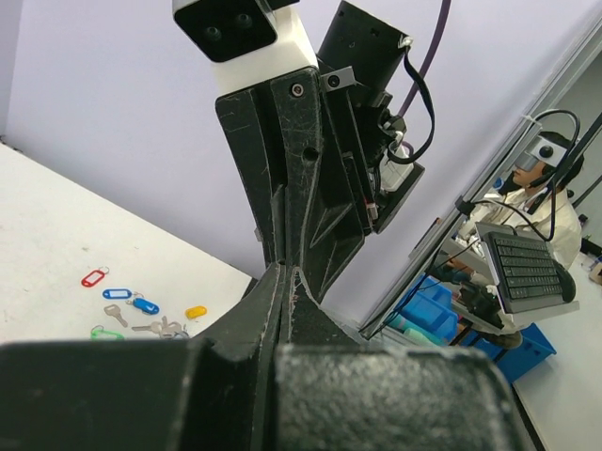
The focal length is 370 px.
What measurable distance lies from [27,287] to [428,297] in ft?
3.31

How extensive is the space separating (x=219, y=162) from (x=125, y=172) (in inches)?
9.77

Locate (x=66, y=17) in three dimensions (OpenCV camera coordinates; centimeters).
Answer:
(-49.8, -45.5, 78.3)

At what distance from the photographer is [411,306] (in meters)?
1.11

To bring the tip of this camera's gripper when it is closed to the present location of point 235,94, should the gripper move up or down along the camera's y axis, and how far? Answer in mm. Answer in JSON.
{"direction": "up", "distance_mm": 87}

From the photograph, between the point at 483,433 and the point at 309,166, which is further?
the point at 309,166

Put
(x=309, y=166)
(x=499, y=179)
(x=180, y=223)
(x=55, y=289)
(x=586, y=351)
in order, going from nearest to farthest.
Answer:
1. (x=309, y=166)
2. (x=55, y=289)
3. (x=499, y=179)
4. (x=180, y=223)
5. (x=586, y=351)

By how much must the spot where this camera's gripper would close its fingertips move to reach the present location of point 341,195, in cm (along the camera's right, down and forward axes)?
(2.9, -3.6, 5.8)

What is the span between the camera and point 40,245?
0.67m

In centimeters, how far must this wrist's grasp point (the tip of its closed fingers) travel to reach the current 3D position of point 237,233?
78.7

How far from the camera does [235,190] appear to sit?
2.877ft

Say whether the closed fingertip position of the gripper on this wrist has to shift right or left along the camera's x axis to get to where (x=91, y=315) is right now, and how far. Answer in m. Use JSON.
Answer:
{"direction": "left", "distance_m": 0.338}

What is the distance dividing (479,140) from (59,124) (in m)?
0.95

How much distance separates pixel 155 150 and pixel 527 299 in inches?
33.32

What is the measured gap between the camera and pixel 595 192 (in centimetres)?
300.5

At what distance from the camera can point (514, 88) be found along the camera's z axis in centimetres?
68.9

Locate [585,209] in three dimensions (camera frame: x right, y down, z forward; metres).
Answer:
(2.367, -0.171, 3.020)

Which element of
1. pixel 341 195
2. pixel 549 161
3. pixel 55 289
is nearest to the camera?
pixel 341 195

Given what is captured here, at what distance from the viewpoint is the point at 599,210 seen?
2.89m

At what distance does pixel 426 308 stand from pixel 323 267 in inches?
40.02

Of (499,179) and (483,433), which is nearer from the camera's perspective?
(483,433)

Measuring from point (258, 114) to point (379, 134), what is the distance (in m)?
0.15

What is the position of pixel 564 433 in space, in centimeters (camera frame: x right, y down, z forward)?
(154.6, 118.7, 212.9)

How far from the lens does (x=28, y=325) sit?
541mm

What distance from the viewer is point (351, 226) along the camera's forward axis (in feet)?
0.70

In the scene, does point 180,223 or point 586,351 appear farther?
point 586,351

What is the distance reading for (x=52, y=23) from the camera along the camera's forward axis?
792mm
